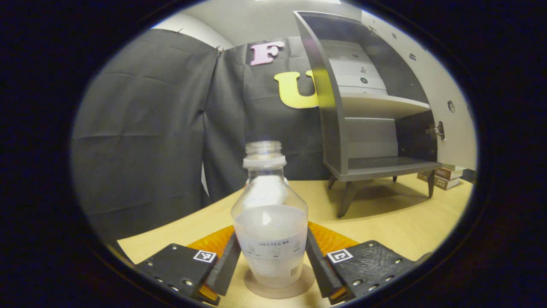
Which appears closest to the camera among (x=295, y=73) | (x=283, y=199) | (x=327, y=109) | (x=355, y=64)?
(x=283, y=199)

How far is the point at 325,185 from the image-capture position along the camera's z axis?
1.988ft

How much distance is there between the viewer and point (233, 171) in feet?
2.728

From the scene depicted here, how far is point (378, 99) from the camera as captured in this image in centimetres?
23.8

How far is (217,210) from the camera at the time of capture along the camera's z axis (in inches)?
14.85

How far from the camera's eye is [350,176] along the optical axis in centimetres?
26.0

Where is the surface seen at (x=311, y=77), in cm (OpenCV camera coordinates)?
(24.2, -55.8, 69.9)

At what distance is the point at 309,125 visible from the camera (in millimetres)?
709

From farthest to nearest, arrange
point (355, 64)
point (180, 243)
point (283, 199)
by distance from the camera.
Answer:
point (355, 64) > point (180, 243) > point (283, 199)

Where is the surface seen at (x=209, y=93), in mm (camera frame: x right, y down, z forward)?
(-485, -542, 856)

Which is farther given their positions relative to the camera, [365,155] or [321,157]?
[321,157]

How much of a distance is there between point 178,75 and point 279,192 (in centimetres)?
107.5

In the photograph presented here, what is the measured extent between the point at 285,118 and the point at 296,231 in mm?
725

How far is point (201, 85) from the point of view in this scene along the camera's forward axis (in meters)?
0.793

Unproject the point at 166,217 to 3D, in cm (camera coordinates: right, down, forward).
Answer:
(-58.6, 38.4, 50.4)

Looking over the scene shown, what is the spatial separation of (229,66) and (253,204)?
1196 mm

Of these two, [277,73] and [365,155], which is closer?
[365,155]

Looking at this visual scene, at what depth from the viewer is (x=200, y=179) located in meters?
0.760

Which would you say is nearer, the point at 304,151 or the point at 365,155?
the point at 365,155

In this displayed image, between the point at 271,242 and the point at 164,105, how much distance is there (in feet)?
2.969

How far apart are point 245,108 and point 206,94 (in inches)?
14.90

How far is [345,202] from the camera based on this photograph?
0.304m

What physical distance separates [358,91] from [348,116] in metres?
0.206
